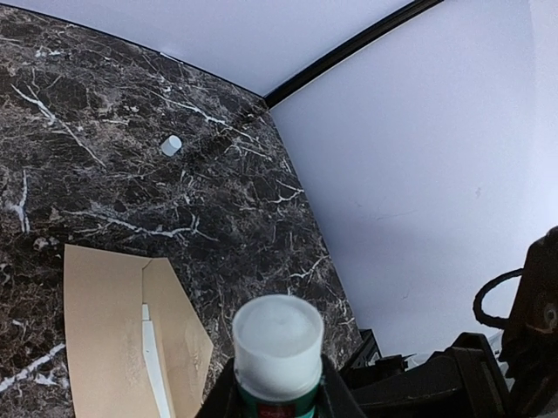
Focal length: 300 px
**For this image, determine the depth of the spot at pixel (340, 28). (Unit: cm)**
67.1 centimeters

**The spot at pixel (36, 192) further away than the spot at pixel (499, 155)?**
no

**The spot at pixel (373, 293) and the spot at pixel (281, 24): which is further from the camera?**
the spot at pixel (373, 293)

